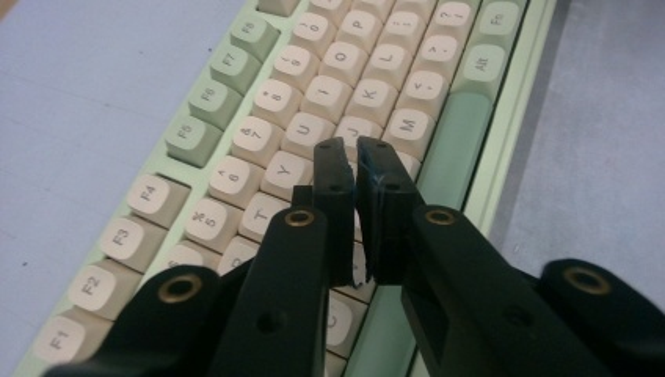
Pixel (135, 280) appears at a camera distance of 0.128m.
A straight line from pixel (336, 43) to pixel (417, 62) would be 0.036m long.
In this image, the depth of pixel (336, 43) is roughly 0.149m.
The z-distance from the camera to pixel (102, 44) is 0.235m.
